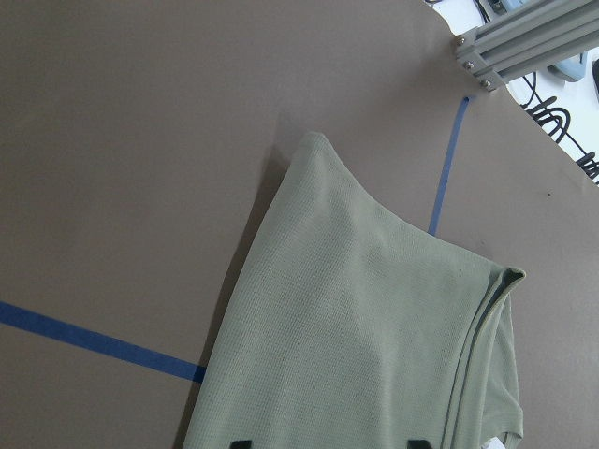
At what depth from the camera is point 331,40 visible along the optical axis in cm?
37.1

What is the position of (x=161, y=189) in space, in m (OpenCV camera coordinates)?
(-0.088, -0.024, 0.276)

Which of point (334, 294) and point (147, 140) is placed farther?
point (334, 294)

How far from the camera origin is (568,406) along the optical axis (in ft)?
1.714

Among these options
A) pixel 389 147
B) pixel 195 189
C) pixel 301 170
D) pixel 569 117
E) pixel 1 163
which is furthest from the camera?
pixel 569 117

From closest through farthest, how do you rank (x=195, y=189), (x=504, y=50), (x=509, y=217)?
(x=195, y=189), (x=504, y=50), (x=509, y=217)

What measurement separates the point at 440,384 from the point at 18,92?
0.388 m

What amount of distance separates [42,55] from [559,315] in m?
0.584

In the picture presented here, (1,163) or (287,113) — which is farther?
(287,113)

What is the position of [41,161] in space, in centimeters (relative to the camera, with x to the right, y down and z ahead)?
(-14.3, -3.6, 24.0)

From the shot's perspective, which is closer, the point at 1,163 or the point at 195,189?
the point at 1,163

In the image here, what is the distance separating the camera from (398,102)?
1.344 feet

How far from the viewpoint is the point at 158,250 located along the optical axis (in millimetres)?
270

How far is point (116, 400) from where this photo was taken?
248mm

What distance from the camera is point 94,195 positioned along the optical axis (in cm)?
25.3

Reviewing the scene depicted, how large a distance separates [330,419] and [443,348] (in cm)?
13.9

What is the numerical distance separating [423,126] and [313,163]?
155mm

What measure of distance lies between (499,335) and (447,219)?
0.451 feet

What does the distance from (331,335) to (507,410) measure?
0.242 meters

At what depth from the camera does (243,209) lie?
307mm

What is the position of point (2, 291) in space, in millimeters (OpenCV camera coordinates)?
(-153, 33, 223)

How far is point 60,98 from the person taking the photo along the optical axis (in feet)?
0.816

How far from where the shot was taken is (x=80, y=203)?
0.815 feet
